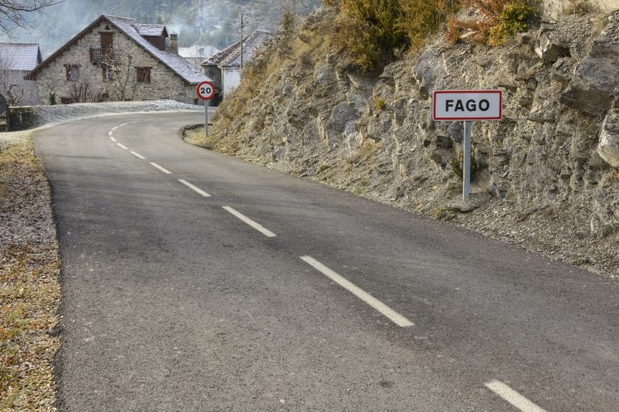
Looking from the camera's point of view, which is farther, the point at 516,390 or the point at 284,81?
the point at 284,81

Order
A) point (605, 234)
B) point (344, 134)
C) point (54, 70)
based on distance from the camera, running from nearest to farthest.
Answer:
point (605, 234) → point (344, 134) → point (54, 70)

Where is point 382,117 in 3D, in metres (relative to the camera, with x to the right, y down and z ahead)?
(1.79, -2.18, 14.67)

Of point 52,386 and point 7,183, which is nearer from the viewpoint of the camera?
point 52,386

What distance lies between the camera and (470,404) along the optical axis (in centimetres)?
412

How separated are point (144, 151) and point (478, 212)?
1313 centimetres

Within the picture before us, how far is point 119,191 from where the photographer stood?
12.4 metres

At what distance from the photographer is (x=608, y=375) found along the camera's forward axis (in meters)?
4.54

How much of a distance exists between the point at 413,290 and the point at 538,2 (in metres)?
7.34

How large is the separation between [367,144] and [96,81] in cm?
5194

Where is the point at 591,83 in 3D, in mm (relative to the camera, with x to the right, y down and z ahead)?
(4049, -1757, 8584)

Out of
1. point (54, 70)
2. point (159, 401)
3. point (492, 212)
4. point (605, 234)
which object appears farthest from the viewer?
point (54, 70)

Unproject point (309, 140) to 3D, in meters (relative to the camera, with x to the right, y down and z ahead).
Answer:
(0.01, -1.89, 17.25)

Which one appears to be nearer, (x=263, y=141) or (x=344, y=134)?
(x=344, y=134)

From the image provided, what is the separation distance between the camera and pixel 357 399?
419cm

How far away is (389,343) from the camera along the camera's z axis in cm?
514

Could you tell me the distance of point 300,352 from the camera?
496cm

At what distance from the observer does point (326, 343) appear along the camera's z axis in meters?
5.14

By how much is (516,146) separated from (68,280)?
735 centimetres

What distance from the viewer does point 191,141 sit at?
80.2 feet

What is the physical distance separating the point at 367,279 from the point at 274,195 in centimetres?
579

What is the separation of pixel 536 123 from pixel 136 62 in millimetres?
55957

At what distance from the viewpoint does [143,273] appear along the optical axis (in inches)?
277
